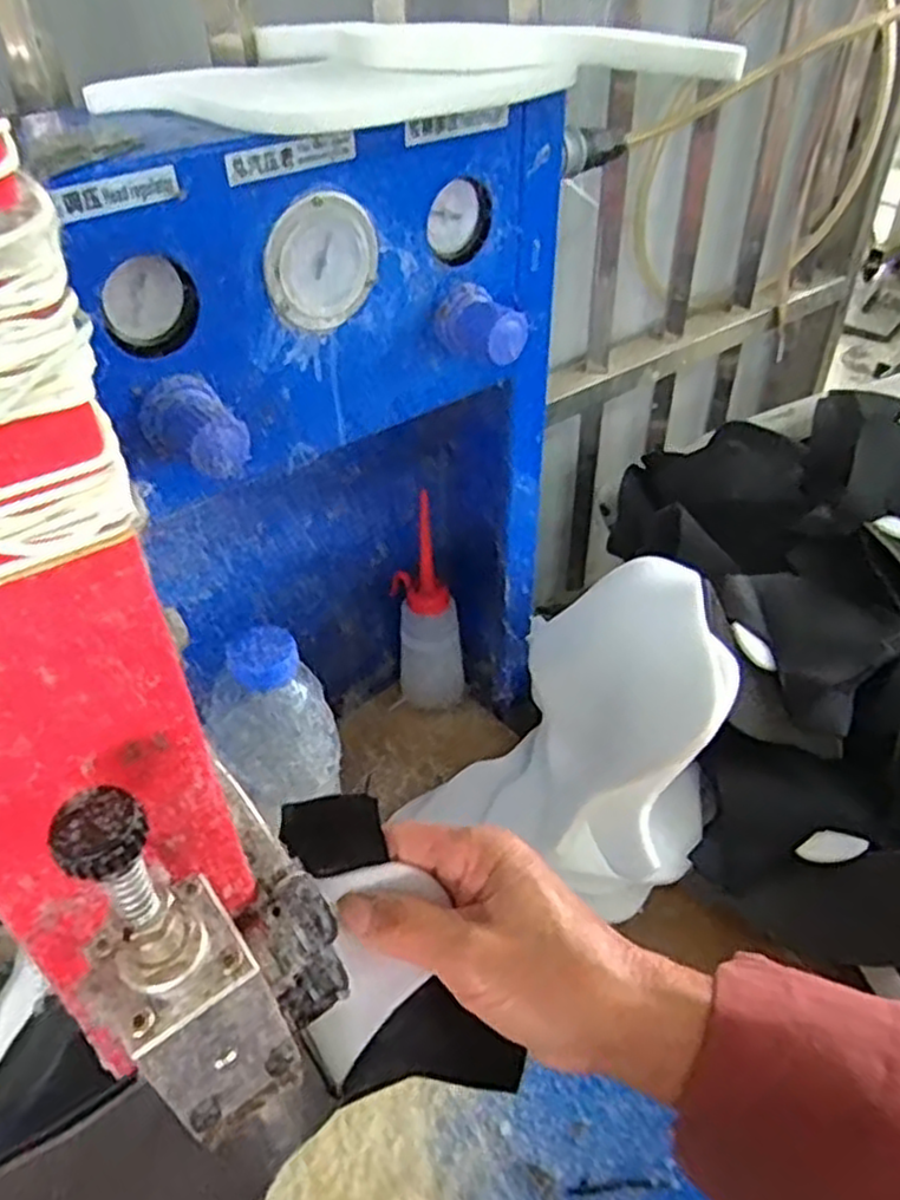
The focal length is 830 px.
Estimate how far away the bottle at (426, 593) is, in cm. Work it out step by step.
Edges: (422, 489), (445, 708)
Physical size ≈ 17.0 cm
Apparent size = √((445 − 422)² + (708 − 489)²) = 220 px
Depth = focal length × physical size ÷ apparent size = 830 × 17.0 ÷ 220 = 64.1 cm
